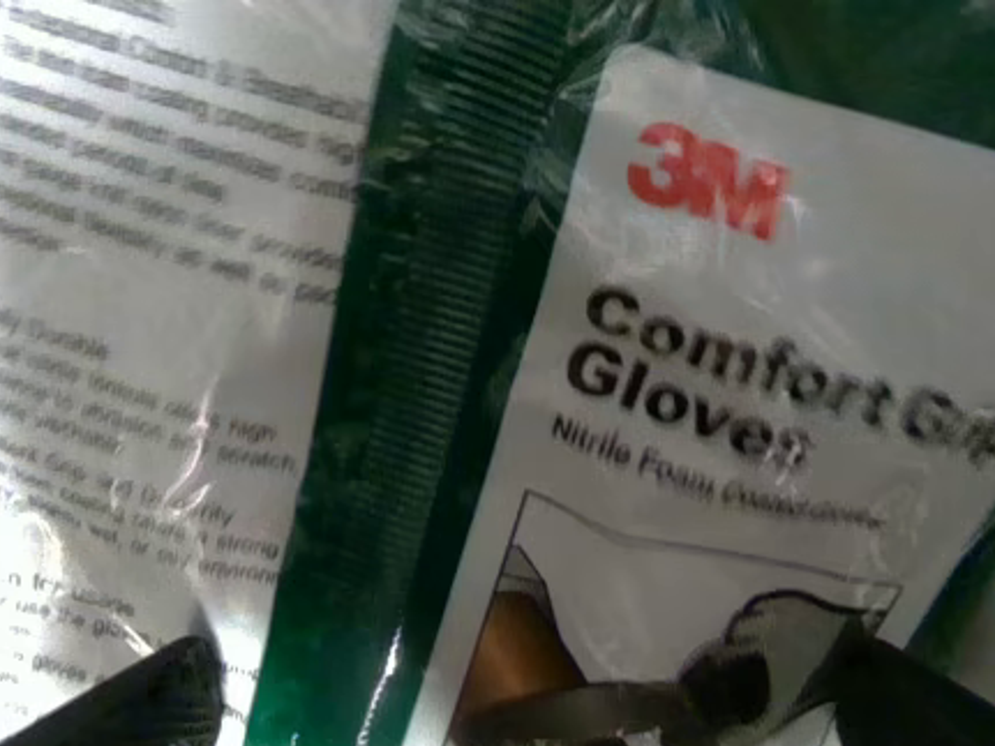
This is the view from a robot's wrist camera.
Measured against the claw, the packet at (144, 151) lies left.
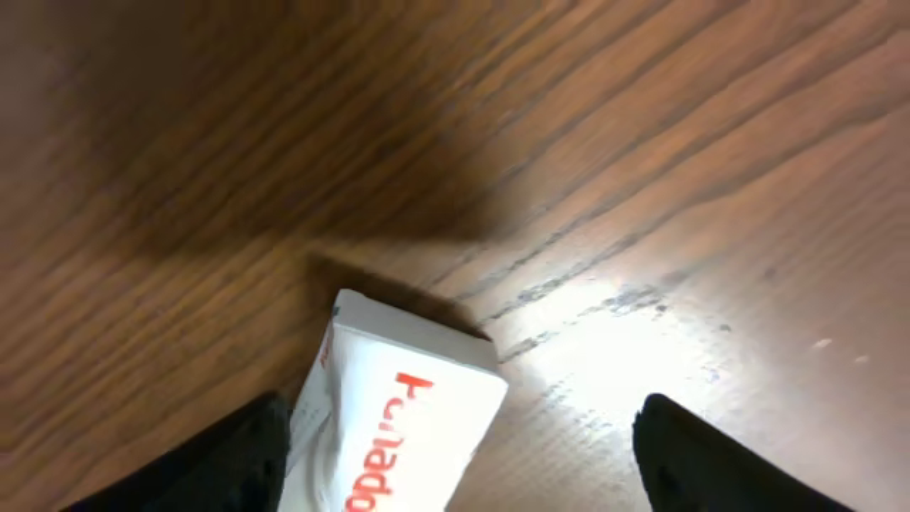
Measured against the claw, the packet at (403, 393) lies left.
